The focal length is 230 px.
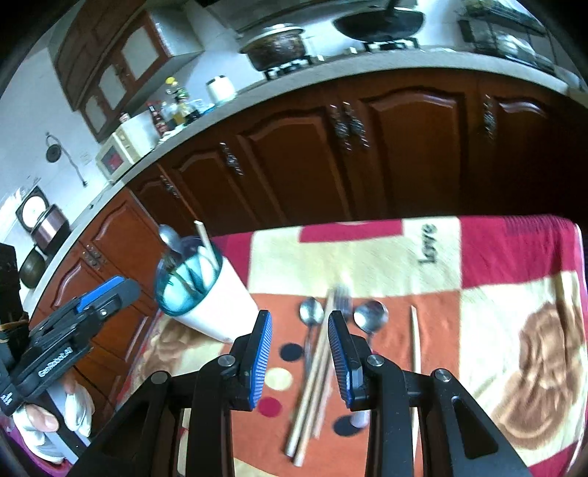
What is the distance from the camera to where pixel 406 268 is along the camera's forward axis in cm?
28.2

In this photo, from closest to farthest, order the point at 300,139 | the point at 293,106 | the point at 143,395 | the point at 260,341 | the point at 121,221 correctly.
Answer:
the point at 143,395
the point at 260,341
the point at 293,106
the point at 300,139
the point at 121,221

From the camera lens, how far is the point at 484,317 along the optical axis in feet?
0.675

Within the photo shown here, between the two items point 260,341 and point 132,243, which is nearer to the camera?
point 260,341

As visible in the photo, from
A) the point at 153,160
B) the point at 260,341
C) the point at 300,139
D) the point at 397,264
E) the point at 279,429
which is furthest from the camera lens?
the point at 153,160

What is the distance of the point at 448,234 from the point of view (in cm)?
25.7

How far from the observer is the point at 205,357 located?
1.095ft

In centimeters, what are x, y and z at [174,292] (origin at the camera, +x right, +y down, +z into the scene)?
(-18.8, 4.9, 31.4)

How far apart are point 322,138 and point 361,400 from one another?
2.215ft

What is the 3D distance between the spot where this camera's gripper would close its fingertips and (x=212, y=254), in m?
0.173

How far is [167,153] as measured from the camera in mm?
758

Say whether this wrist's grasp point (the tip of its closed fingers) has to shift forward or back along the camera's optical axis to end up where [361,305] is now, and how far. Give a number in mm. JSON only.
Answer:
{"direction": "forward", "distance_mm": 153}

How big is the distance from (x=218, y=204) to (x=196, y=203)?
0.127m

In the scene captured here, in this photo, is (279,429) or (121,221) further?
(121,221)

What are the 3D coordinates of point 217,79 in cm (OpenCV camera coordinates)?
(-30.4, -70.7, 62.8)

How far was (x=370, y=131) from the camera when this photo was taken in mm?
534

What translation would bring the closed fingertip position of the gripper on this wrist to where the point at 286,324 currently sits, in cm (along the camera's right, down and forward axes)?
(-1.6, 5.7, 19.6)

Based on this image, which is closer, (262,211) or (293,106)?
(293,106)

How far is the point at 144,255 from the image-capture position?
1130mm

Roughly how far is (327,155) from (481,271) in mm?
553

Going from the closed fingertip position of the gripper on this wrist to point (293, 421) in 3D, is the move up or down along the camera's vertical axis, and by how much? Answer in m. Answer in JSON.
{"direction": "down", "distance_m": 0.158}

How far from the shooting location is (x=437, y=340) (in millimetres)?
224

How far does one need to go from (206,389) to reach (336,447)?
22.1cm

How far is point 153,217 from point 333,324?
1392mm

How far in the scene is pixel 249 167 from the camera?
74.6cm

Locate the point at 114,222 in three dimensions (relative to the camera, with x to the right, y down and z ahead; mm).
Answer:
(-991, -210, 931)

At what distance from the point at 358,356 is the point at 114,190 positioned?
1383mm
